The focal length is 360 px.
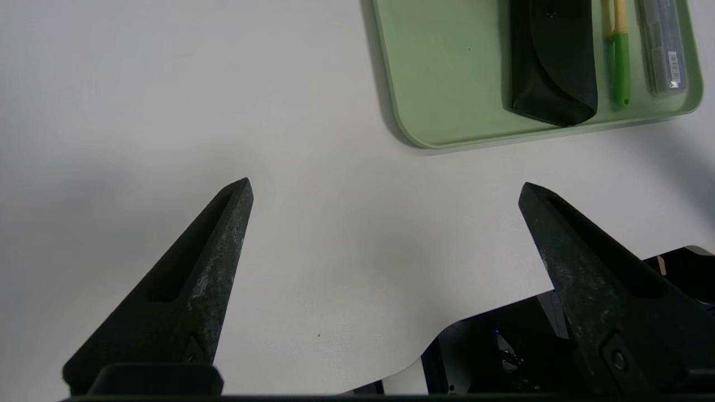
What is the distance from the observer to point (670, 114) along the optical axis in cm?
37.9

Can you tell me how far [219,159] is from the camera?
251 mm

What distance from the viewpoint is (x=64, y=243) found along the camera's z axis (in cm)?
21.9

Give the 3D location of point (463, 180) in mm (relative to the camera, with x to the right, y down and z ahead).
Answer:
(91, -19, 309)

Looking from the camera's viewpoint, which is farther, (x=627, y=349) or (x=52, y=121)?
(x=52, y=121)

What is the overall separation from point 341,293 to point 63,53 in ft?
0.798

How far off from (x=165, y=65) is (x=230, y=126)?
0.192 ft

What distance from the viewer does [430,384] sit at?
0.406m

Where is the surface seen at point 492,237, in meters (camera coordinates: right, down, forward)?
(0.118, 0.029, 0.314)

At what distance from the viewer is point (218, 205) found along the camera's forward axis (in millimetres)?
105

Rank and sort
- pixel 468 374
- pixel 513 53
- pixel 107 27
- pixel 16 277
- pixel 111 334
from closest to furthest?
pixel 111 334 < pixel 16 277 < pixel 107 27 < pixel 513 53 < pixel 468 374

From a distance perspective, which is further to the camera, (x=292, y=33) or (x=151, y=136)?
(x=292, y=33)

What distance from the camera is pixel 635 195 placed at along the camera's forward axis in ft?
1.212

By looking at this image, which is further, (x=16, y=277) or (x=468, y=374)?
(x=468, y=374)

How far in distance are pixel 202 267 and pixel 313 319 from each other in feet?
0.631

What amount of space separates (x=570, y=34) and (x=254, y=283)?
1.085 feet

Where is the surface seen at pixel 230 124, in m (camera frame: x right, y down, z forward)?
(-0.089, -0.056, 0.255)

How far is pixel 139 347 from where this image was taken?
0.215ft

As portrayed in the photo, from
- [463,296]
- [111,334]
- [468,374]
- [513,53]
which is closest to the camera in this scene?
[111,334]

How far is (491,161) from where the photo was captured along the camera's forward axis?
31.9 centimetres

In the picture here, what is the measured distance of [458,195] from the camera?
307 mm

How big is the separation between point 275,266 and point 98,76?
171 millimetres

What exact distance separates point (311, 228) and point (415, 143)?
0.106 metres
